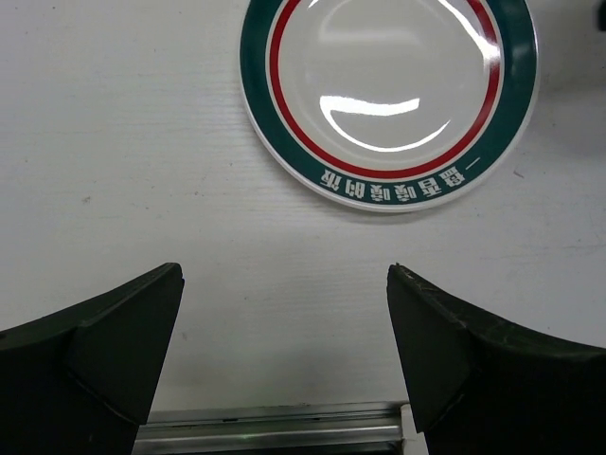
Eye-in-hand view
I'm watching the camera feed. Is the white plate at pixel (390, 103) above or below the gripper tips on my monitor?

above

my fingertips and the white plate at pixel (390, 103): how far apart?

14.2 centimeters

